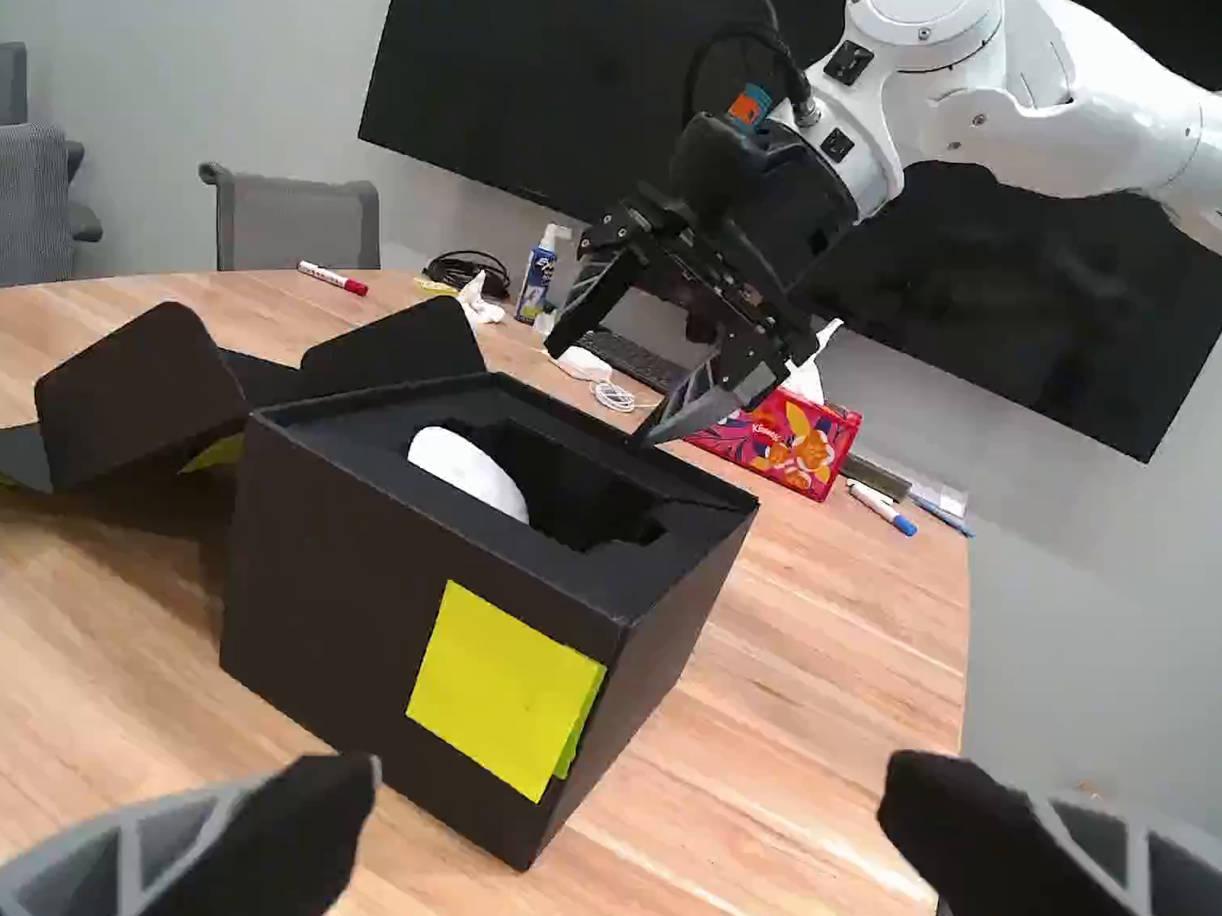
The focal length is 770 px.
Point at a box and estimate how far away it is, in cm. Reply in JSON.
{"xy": [796, 440], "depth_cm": 107.8}
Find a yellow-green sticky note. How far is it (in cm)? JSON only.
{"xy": [505, 692], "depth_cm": 35.3}
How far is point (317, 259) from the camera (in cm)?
134.4
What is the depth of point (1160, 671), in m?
1.458
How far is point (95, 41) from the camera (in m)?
1.820
